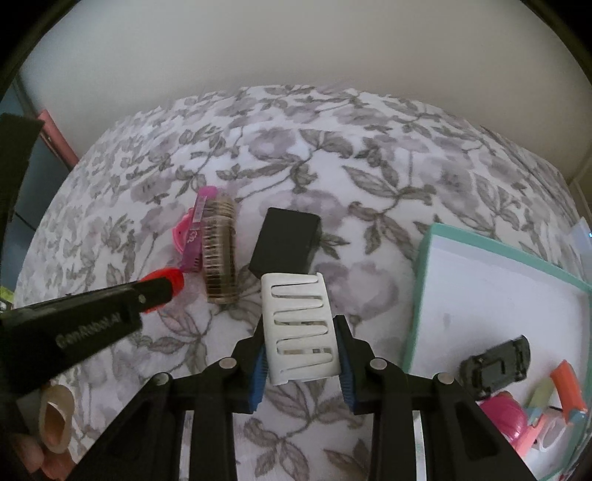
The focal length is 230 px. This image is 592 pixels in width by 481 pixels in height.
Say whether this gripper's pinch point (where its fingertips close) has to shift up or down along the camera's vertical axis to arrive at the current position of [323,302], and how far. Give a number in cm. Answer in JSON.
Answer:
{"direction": "up", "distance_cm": 1.8}

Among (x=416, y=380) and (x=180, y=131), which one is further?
(x=180, y=131)

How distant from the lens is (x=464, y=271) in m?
0.155

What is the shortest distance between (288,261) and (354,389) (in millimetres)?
102

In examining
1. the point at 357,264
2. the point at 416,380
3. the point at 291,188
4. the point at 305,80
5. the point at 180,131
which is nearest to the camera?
the point at 416,380

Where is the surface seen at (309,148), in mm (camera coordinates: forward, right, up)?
(232, 10, 126)

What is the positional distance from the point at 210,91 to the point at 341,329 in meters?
0.550

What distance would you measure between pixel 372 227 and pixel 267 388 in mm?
151

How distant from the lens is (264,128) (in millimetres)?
262

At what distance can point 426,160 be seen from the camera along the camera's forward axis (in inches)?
7.82

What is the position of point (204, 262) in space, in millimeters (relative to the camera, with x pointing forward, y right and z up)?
(160, -72, -2)

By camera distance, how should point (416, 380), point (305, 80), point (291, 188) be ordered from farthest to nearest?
point (305, 80) > point (291, 188) > point (416, 380)

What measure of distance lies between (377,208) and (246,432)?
212 mm

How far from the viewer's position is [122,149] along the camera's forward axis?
1.105ft

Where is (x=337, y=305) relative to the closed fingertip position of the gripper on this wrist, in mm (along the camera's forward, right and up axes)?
(33, 26, 4)

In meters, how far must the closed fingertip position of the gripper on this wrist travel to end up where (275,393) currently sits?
0.060

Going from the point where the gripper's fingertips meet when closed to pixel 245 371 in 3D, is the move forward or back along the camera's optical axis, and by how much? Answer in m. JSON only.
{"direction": "back", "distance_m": 0.058}

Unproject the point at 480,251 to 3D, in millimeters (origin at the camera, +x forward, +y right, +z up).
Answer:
(147, 152, 8)

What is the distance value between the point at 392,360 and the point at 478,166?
0.259 metres

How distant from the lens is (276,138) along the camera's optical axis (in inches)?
9.35

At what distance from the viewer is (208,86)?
1.245 ft

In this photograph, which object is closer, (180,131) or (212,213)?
(212,213)

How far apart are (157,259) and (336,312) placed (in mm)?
178

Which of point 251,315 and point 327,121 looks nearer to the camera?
point 251,315

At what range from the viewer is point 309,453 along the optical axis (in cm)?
11.7

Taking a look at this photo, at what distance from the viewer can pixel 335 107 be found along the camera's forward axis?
0.274 m

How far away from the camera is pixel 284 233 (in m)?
0.161
